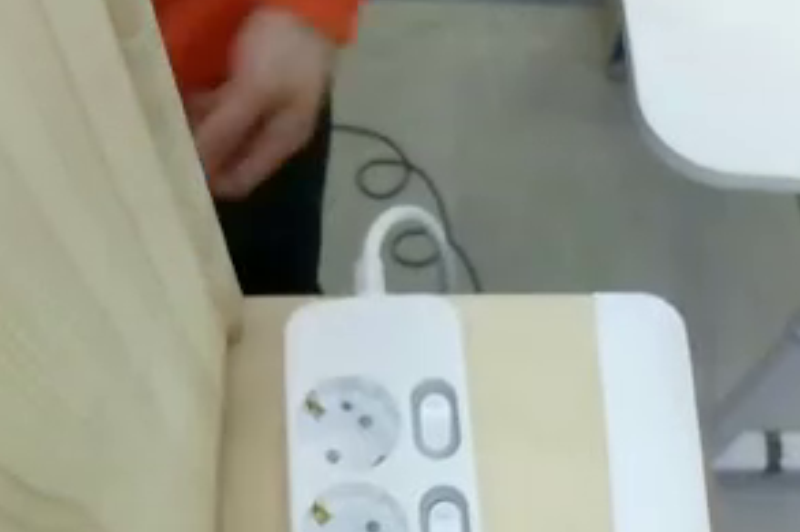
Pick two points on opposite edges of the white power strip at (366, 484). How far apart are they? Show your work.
Physical size ≈ 6.8 cm
Opposite edges: (291, 491), (473, 476)
Apparent size = √((473 - 291)² + (491 - 476)²) = 183 px
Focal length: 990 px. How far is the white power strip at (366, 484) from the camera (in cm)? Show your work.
Distance = focal length · physical size / apparent size = 990 · 6.8 / 183 = 36.8 cm
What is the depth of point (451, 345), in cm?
37.9
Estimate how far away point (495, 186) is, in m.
1.538
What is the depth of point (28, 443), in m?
0.184
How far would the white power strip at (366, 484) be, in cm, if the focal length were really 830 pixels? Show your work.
Distance = focal length · physical size / apparent size = 830 · 6.8 / 183 = 30.8 cm
